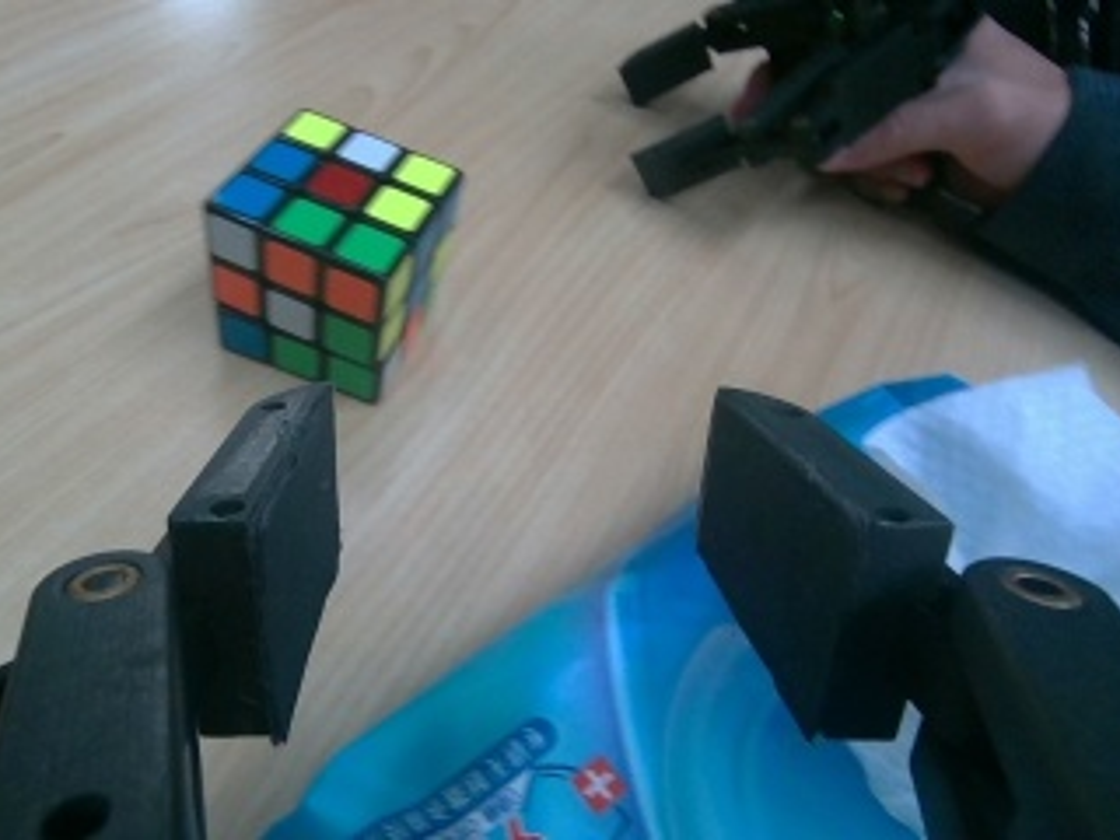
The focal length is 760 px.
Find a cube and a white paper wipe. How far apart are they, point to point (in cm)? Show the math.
Cube: at (330, 218), depth ~ 20.8 cm
White paper wipe: at (1062, 495), depth ~ 13.9 cm
Offset across the image ~ 16.2 cm
Depth offset = 20.8 - 13.9 = 6.9 cm
Total distance = sqrt(offset across the image**2 + depth offset**2) = sqrt(16.2**2 + 6.9**2) = 17.6 cm
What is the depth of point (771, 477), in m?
0.087
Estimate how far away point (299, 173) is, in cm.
21.7
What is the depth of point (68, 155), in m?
0.289
